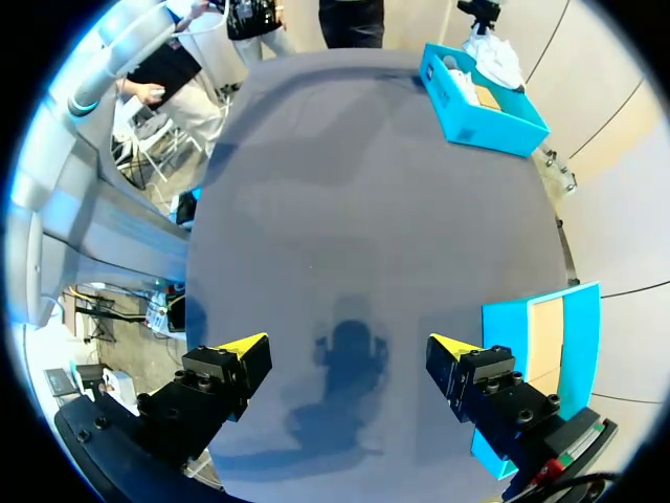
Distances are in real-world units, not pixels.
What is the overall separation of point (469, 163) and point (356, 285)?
0.41 metres

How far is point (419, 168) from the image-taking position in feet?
1.49

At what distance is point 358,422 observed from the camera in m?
0.34

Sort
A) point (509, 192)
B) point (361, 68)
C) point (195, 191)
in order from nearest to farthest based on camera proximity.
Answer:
1. point (509, 192)
2. point (361, 68)
3. point (195, 191)

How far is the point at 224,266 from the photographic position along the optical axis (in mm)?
413

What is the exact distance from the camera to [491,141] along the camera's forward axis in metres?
0.44

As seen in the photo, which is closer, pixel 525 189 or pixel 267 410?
pixel 267 410

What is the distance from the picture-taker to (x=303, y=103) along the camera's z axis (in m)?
0.51

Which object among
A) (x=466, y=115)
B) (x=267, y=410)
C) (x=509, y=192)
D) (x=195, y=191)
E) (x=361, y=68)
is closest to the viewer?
(x=267, y=410)

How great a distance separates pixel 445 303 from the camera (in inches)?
15.32

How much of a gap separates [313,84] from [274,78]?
0.18 metres

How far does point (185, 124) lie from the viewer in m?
0.73

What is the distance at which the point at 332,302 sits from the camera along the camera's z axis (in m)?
0.40

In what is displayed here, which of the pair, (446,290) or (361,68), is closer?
(446,290)

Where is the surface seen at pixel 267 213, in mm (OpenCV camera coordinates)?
(-173, -94, 436)

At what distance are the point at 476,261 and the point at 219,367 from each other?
1.524 ft

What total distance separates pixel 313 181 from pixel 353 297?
0.26 metres

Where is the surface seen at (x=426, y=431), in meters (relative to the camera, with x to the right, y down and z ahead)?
(0.159, 0.357, 0.329)

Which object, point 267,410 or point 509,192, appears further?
point 509,192

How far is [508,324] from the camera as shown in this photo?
11.48 inches

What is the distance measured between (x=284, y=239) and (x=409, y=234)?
0.813ft

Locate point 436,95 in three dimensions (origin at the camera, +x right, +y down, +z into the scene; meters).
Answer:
(0.249, -0.467, 0.474)

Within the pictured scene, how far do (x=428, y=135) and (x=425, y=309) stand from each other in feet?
1.39
